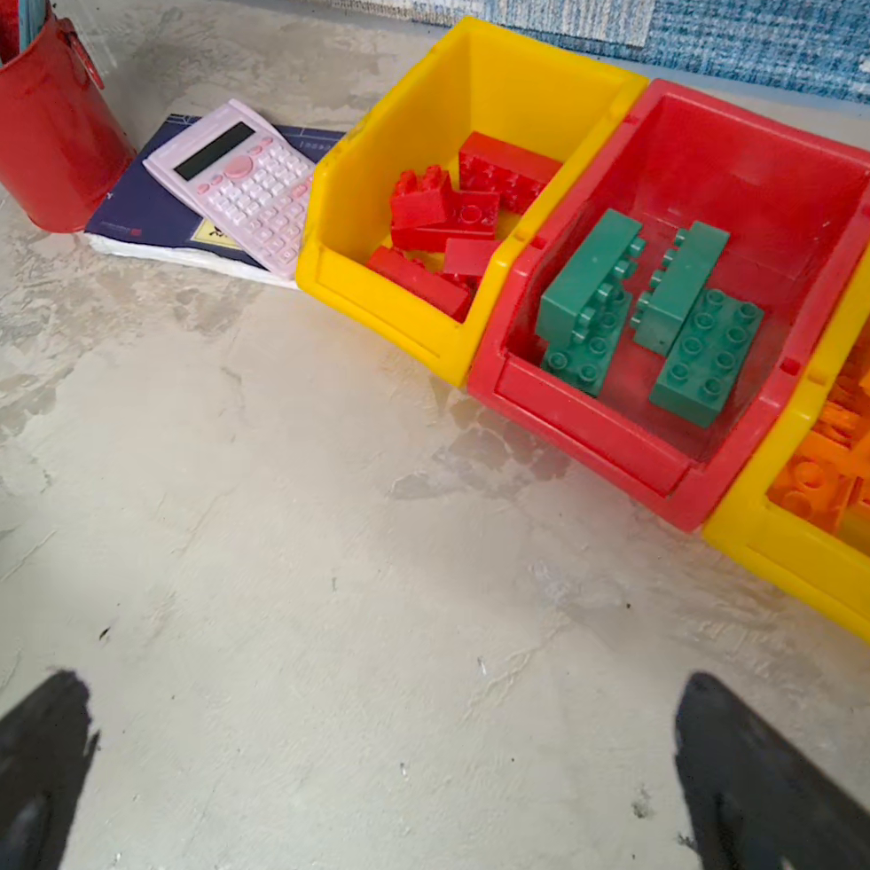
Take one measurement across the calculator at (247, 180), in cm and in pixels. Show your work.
Actual size ~ 7.7 cm
Edges: (214, 223), (283, 137)
Size in pixels = sqrt((283 - 214)**2 + (223 - 137)**2) = 110 px
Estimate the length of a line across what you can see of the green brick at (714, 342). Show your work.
Actual size ~ 6.7 cm
Edges: (679, 415), (736, 300)
Size in pixels = sqrt((736 - 679)**2 + (415 - 300)**2) = 128 px
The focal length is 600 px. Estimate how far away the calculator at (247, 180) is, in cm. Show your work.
Distance from the camera = focal length * actual size / size in pixels = 600 * 7.7 / 110 = 42.0 cm
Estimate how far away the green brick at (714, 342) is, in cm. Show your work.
Distance from the camera = focal length * actual size / size in pixels = 600 * 6.7 / 128 = 31.4 cm
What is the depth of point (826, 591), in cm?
23.5
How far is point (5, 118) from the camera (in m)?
0.364
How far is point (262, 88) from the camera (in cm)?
48.7
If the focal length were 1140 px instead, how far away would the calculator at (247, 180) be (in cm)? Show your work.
Distance from the camera = focal length * actual size / size in pixels = 1140 * 7.7 / 110 = 79.8 cm
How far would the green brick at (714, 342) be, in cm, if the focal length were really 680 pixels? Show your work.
Distance from the camera = focal length * actual size / size in pixels = 680 * 6.7 / 128 = 35.6 cm
